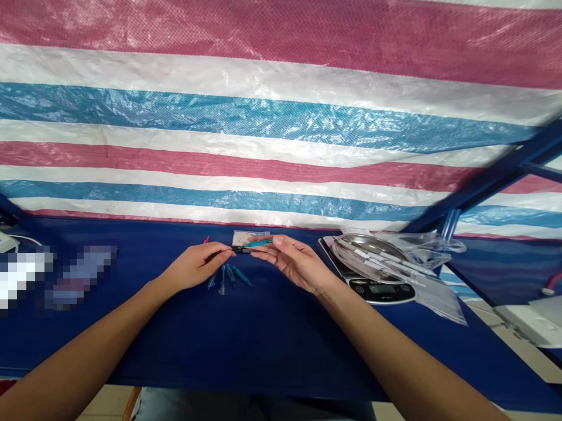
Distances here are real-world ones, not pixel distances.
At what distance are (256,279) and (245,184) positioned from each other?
292 mm

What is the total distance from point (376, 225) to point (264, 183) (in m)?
0.356

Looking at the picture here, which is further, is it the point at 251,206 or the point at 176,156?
the point at 251,206

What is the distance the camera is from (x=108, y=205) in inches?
16.35

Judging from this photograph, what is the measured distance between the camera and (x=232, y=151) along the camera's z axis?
362mm

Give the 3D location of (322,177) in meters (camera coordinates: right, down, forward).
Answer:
(0.086, -0.099, 0.460)

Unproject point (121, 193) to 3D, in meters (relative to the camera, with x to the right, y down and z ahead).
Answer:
(-0.433, -0.064, 0.408)

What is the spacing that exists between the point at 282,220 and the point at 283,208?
0.177ft

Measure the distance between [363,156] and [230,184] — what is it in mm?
281

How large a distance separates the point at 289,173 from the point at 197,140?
21.5 centimetres

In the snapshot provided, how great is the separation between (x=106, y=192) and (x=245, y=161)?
407 millimetres

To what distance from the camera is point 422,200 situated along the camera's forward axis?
0.540 meters

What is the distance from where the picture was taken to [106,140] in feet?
1.003

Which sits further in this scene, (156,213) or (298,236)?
(298,236)

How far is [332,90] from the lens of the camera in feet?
1.072

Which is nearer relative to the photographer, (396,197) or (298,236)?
(396,197)

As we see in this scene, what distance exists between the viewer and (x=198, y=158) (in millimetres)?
370

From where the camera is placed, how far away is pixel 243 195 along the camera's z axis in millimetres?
483

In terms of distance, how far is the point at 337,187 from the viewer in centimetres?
51.4

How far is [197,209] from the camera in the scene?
1.604 ft

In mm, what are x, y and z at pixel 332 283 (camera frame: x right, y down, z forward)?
(80, 160, 342)
